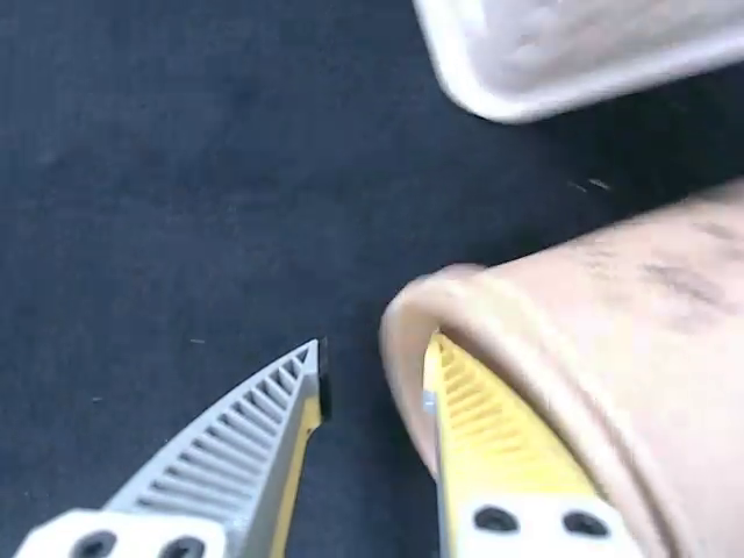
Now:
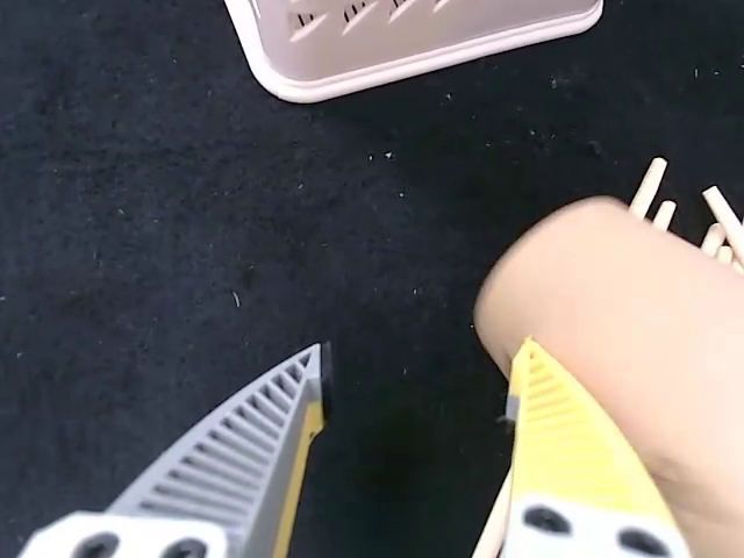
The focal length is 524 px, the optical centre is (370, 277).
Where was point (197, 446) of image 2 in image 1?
on the gripper
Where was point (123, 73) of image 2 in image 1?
[287, 52]
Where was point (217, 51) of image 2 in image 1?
[385, 20]
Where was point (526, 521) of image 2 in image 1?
on the gripper
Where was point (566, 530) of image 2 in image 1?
on the gripper
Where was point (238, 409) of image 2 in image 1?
on the gripper
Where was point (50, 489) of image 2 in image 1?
hidden
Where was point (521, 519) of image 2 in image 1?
on the gripper
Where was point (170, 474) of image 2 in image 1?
on the gripper
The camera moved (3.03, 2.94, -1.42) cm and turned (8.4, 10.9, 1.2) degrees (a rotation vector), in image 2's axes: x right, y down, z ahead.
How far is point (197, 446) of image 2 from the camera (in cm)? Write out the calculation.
Match in image 1: it moves with the camera, so can't triangulate
Depth: about 9.6 cm
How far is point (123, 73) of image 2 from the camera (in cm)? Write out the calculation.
Match in image 1: (287, 52)
Lens distortion: small
Without the rotation = (287, 52) rotated by (-8.4, -10.9, -1.2) degrees = (183, 133)
Disparity in x = 183 - 123 = 60 px
Pixels from centre = 183 - 370 = -187 px
Depth = (focal length * move right - pixels from centre * move ahead) / disparity = (524 * 3.03 - (-187) * (-1.42)) / 60 = (1587.72 - 265.54) / 60 = 1322.18 / 60 = 22.0 cm
